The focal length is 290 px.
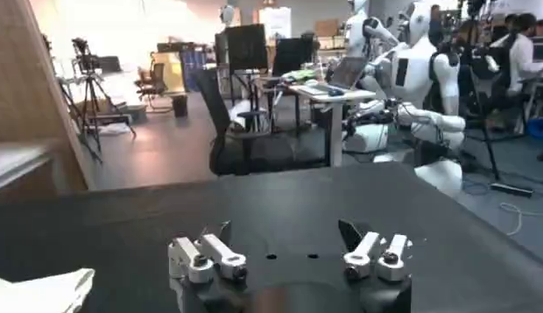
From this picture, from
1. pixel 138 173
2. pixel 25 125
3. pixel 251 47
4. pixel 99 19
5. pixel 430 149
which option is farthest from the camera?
pixel 99 19

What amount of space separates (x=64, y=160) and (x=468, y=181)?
2.76 meters

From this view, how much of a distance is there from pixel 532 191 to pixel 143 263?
2.69m

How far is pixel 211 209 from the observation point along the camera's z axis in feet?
1.93

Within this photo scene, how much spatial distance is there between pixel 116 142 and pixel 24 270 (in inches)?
157.82

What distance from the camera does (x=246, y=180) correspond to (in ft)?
2.31

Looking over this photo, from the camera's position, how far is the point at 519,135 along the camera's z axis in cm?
314.7

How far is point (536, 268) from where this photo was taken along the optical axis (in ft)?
1.25

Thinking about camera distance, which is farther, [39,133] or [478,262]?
[39,133]

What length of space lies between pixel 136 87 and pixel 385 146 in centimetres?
506.4

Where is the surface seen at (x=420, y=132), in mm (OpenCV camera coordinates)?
(944, -149, 1794)

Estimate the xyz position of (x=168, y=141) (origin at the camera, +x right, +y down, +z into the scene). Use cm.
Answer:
(-142.2, -20.4, 395.0)

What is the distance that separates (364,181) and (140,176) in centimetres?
273.0

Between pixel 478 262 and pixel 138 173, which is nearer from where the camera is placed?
pixel 478 262

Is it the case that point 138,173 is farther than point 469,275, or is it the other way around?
point 138,173

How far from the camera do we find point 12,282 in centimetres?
42.3

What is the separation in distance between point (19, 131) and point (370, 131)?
8.395 ft

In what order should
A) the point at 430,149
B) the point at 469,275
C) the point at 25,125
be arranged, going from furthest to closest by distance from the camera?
the point at 430,149, the point at 25,125, the point at 469,275

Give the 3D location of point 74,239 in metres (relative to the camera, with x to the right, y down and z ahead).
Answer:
(-0.357, 0.151, 0.514)

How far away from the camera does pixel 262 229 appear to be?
0.51 meters

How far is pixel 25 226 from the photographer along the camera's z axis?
0.57 meters

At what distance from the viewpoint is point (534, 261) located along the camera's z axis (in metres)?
0.39

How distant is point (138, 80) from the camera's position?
5.79 m
